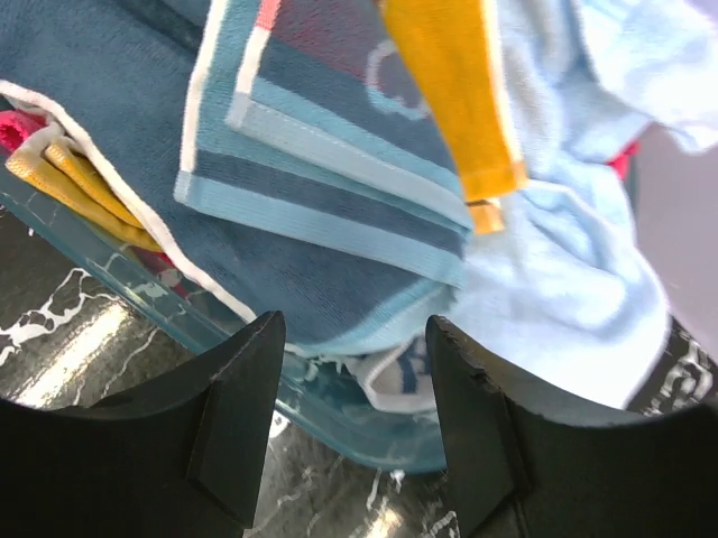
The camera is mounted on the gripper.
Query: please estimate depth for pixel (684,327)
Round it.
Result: 37 cm
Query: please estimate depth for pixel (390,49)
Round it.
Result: 19 cm
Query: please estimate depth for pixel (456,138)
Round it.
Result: 23 cm
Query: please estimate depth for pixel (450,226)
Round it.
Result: 21 cm
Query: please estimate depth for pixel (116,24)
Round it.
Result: 17 cm
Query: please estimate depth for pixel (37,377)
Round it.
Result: 23 cm
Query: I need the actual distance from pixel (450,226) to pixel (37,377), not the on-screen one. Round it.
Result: 23 cm
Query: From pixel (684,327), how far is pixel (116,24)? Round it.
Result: 45 cm
